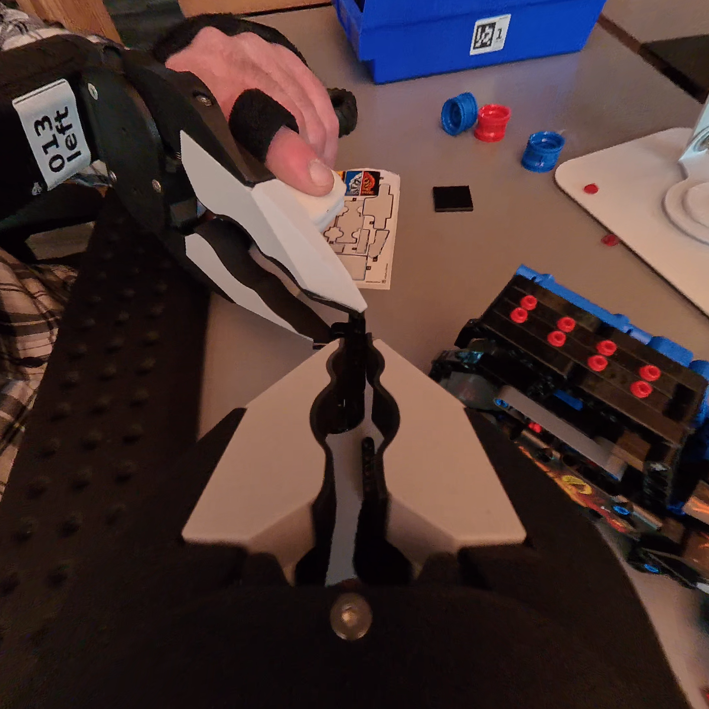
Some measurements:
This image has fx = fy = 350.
the depth at the blue bin at pixel [479, 3]? I need it in mm. Tell me briefly.
Answer: Somewhere near 392 mm.
Where along the depth axis is the black square tile at pixel [452, 198], counting from the camera? I need it in mm. Tell me briefly.
Answer: The depth is 317 mm.
distance camera the spot at [554, 302]
I need it in mm. Tell me briefly.
Answer: It's 141 mm away.
How much is the distance from the blue bin at pixel [479, 3] to the sticker sheet at pixel [371, 224]? I need it in mm. Tell me briefly.
Answer: Somewhere around 295 mm.
How far would I have to move to get from the black square tile at pixel [452, 198] to the spot at [250, 137] in a straight line? I need it in mm. Tell me briefly.
Answer: That's roughly 215 mm.
